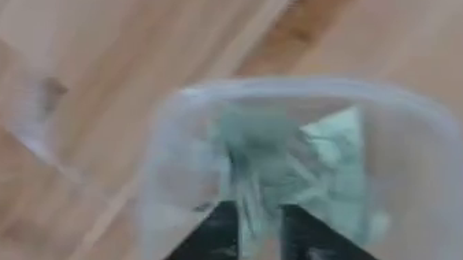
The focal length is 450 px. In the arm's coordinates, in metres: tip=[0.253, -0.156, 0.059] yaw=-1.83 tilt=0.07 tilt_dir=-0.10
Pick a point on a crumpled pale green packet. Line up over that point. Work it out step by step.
Crumpled pale green packet: pixel (254, 167)
Where the gripper would land: (254, 160)
Error right in the image ≈ 0.001 m
Error up in the image ≈ -0.003 m
Image right, in the arm's axes = (cos(yaw), sin(yaw)) = (cos(-1.83), sin(-1.83)) = (-0.256, -0.967)
Image up, in the arm's axes = (-sin(yaw), cos(yaw)) = (0.967, -0.256)
Move = error right × image right + error up × image up = 0.001 × (-0.256, -0.967) + (-0.003) × (0.967, -0.256) = (-0.003, 0.000) m
Target = tip + move = (0.253, -0.156) + (-0.003, 0.000) = (0.250, -0.156) m
Length of the move = √((-0.003)² + 0.000²) = 0.003 m
Already lined up (within 0.02 m)? 0.003 < 0.02, so yes
